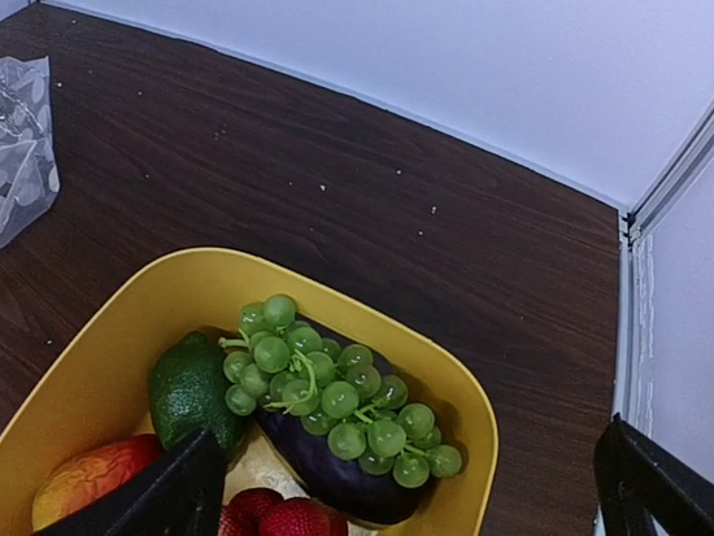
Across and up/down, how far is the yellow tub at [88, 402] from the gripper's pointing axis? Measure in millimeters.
You'd move 177 mm left and 79 mm down.
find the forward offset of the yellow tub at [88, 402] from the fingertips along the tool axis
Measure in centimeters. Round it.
7 cm along the approach axis.
